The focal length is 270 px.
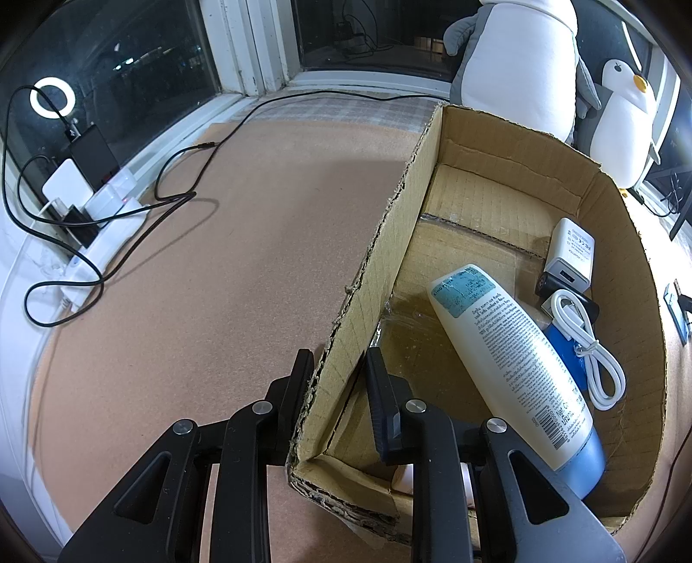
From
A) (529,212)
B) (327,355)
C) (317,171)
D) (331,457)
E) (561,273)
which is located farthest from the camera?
(317,171)

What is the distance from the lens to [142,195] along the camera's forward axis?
0.802 ft

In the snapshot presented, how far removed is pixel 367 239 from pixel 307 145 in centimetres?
14.9

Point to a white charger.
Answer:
[571,256]

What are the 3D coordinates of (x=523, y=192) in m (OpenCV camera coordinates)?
(0.168, -0.088, 0.192)

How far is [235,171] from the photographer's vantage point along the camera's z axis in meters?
0.24

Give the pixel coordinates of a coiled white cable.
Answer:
[588,347]

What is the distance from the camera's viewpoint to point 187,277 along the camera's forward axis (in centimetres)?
17.4

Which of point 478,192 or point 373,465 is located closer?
point 373,465

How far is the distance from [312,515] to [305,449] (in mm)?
66

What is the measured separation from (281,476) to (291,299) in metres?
0.10

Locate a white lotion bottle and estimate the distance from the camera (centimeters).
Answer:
(510, 360), 9.6 centimeters

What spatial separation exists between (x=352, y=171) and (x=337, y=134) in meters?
0.08

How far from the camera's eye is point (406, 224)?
0.469 ft

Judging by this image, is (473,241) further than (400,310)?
Yes

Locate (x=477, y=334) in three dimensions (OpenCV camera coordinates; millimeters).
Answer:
(61, 21, 107)

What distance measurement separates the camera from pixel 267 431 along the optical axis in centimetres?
7.0

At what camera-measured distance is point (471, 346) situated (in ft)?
0.35

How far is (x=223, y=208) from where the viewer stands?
209 millimetres

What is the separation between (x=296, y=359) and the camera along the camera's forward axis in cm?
10.2

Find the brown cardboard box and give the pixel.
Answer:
(389, 269)
